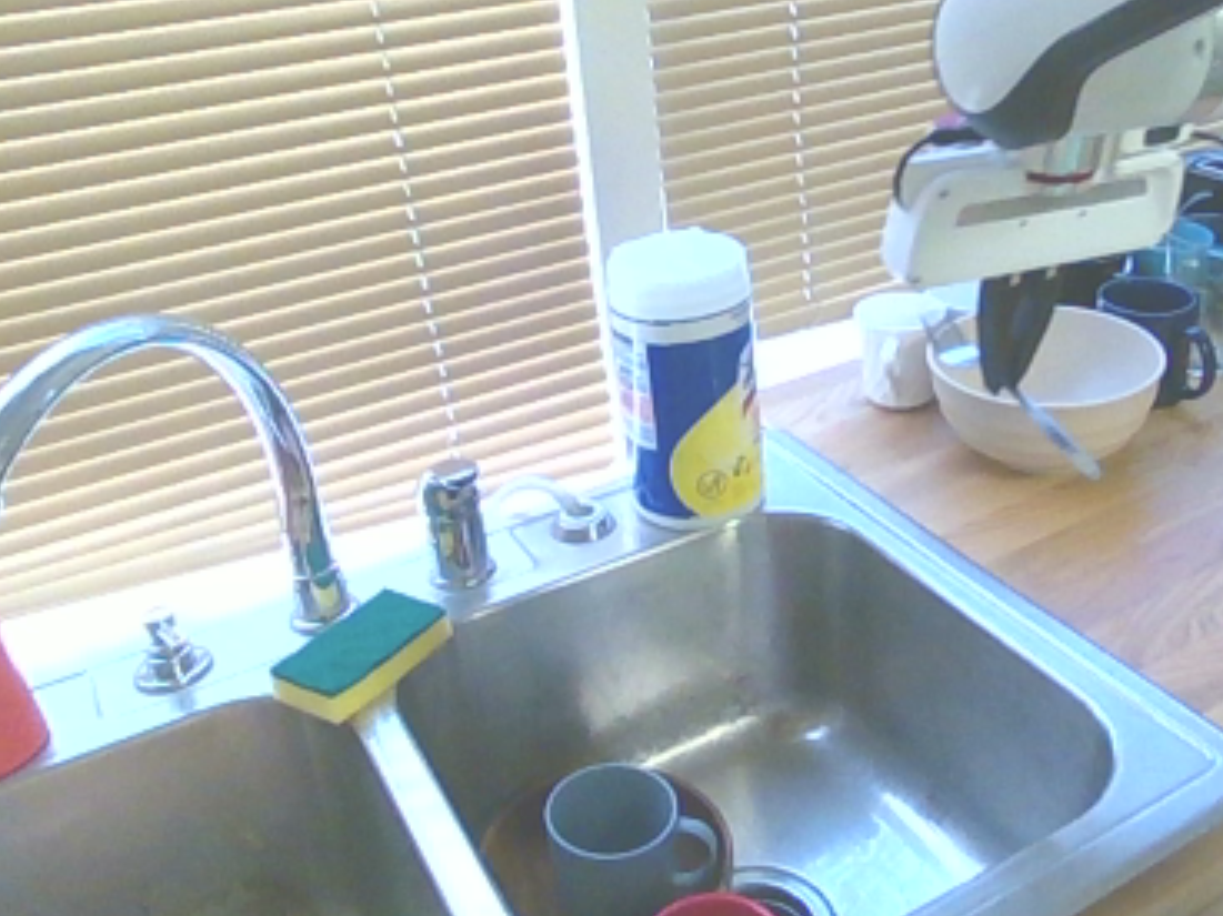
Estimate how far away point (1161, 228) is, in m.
0.848
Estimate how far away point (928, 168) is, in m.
0.763
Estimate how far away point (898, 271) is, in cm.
78.0
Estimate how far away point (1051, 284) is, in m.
0.843
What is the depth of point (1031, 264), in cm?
81.8
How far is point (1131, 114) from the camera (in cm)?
63.7
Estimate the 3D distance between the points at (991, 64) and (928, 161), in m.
0.152
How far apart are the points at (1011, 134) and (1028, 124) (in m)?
0.012
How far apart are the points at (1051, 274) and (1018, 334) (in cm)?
4.6
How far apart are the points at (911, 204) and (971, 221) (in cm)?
4.3
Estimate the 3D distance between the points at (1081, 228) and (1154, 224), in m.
0.059
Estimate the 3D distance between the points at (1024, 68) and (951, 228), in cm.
18.6
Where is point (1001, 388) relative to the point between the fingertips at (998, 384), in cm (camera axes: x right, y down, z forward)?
0.0, 0.2, -1.4
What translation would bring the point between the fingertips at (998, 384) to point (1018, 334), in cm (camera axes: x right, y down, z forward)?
0.8, -3.4, -2.8
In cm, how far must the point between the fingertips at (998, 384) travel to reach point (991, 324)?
5.6
